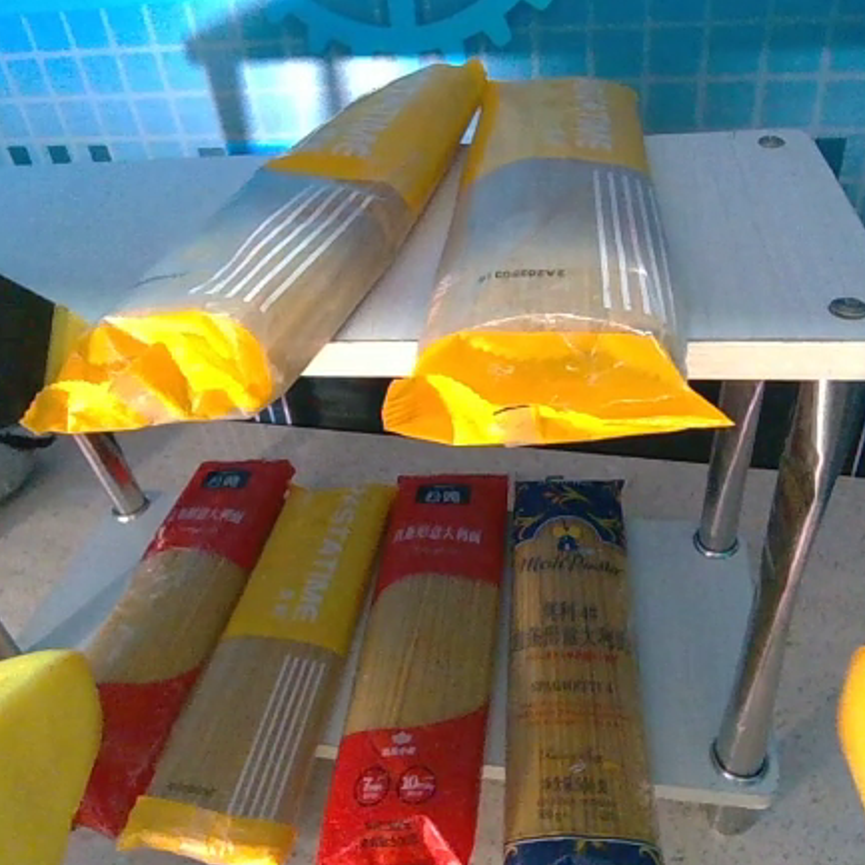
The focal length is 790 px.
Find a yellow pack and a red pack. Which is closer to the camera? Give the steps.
Yellow pack: pixel (226, 320), depth: about 22.8 cm
Red pack: pixel (408, 762), depth: about 41.1 cm
Depths: 22.8 < 41.1
Closer to the camera: yellow pack
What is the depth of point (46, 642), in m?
0.552
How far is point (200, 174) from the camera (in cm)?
42.7
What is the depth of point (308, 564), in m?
0.534
